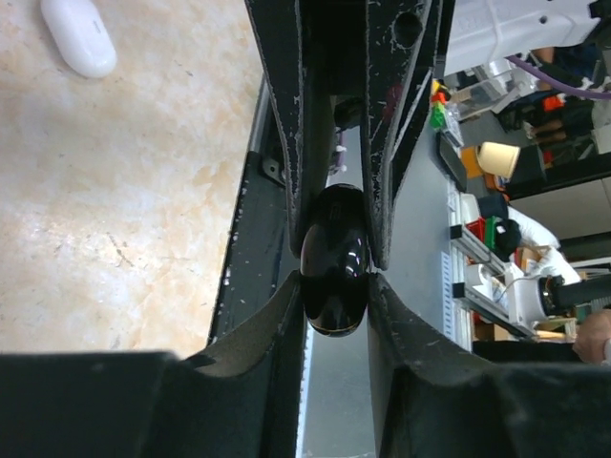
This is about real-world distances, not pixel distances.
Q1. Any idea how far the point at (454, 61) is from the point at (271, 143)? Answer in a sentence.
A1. The 3D distance between the point at (454, 61) and the point at (271, 143) comes to 213 millimeters.

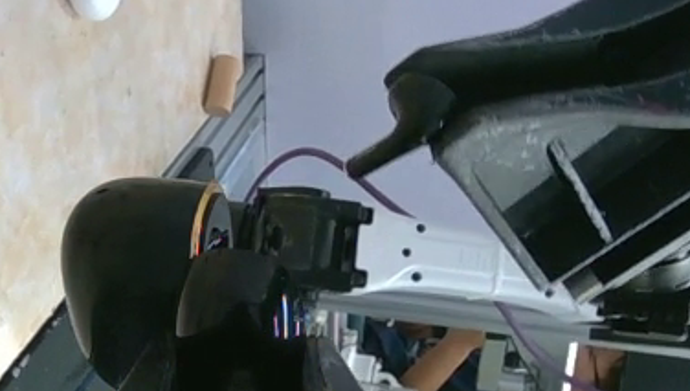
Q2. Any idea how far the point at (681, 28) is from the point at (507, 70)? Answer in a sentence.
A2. The 3D distance between the point at (681, 28) and the point at (507, 70) comes to 66 millimeters.

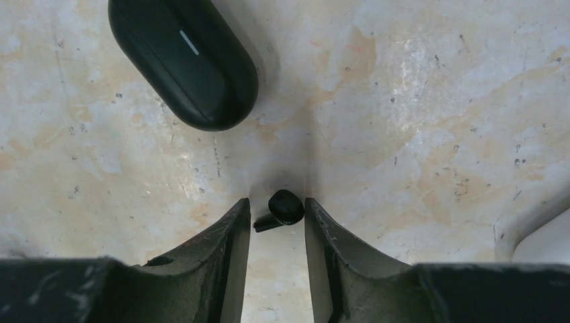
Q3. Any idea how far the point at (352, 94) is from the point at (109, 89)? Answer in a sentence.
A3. The 3D distance between the point at (352, 94) and the point at (109, 89) comes to 114 millimeters.

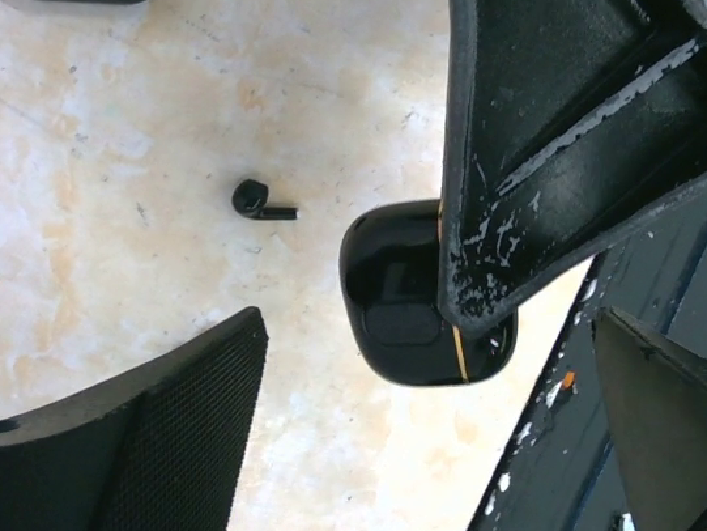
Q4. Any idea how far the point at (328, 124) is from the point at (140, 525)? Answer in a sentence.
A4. The 3D distance between the point at (328, 124) and the point at (140, 525) comes to 216 millimeters.

